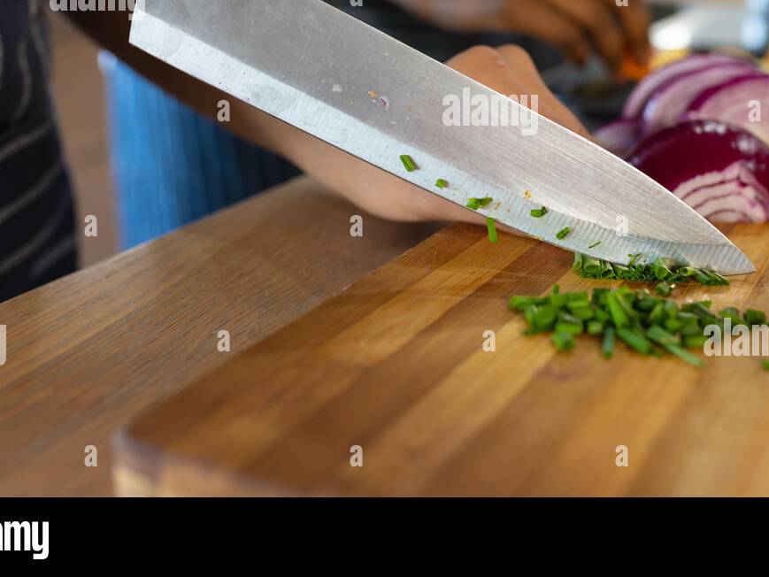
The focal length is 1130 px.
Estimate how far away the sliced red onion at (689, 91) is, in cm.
46.6
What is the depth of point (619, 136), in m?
0.47
